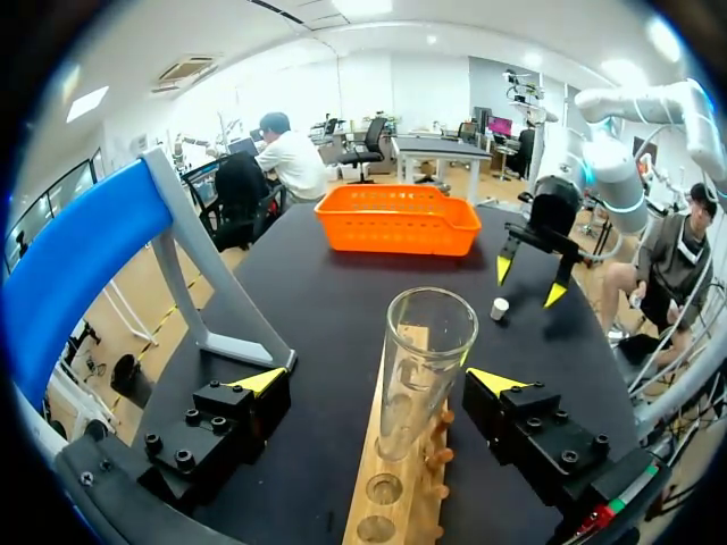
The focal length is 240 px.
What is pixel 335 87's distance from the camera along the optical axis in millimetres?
3721

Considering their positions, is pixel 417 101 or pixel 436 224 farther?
pixel 417 101

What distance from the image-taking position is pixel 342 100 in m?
3.897

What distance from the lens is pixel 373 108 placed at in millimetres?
3954

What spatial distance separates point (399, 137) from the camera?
199.8 centimetres

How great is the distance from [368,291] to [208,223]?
1.283 metres

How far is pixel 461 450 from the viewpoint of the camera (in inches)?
7.31

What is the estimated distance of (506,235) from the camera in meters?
0.489

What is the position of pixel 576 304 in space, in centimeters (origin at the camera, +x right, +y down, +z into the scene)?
(35.2, 3.6, 31.3)

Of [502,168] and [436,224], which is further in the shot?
[502,168]

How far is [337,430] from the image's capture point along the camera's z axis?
21.2 centimetres

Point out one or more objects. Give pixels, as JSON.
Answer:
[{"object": "clear test tube", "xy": [423, 363]}]

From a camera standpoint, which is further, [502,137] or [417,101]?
[417,101]

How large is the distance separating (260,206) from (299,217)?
2.419 ft

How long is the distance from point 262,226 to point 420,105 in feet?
14.819

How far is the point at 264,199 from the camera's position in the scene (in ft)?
3.864

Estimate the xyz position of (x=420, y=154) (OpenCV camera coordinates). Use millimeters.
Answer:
(314, -890, 1471)

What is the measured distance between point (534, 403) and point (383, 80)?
5384 mm
